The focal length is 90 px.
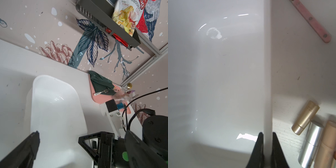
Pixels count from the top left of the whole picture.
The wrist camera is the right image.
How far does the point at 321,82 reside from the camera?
0.160m

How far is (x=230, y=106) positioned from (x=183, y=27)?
0.412ft

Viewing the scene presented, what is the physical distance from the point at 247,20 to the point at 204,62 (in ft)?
0.305

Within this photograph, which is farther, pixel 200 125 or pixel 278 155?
pixel 200 125

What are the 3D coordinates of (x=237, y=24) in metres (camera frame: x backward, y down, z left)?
(-0.147, -0.084, 0.021)

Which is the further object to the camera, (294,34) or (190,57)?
(294,34)

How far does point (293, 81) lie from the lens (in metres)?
0.190

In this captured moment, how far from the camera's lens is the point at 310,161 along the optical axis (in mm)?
150

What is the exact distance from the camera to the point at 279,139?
0.663 feet

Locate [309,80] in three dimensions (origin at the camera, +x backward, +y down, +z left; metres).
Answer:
(-0.172, -0.006, -0.115)

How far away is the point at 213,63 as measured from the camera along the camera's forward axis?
16.4 cm

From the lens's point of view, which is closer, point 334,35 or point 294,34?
point 334,35

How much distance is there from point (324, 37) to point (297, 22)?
0.228 ft

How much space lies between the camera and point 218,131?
0.159 metres

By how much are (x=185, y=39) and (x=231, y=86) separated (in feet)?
0.311

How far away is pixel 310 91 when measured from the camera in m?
0.170

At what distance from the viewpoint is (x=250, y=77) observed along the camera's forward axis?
137mm
